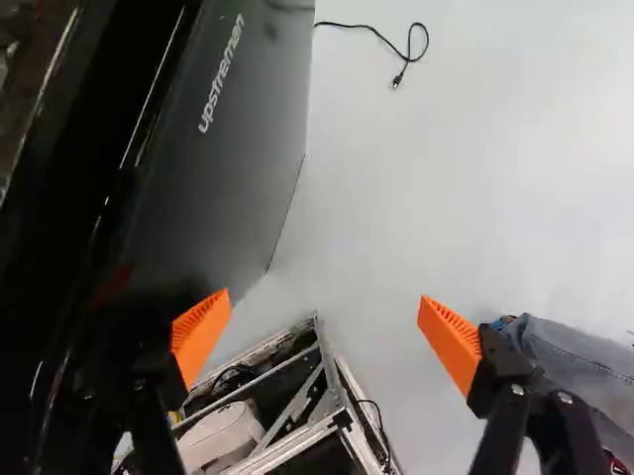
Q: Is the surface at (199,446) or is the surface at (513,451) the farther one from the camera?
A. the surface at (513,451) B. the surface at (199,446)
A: B.
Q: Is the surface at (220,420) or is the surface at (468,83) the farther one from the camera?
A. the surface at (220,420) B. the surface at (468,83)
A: B.
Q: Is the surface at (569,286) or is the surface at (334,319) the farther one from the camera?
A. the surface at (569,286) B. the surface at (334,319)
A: A.
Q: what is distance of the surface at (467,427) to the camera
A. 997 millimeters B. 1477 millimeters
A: A.
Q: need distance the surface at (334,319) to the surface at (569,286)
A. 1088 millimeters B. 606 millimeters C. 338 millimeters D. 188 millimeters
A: A.
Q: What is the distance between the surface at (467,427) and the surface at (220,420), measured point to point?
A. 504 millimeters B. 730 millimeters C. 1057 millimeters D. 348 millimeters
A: C.
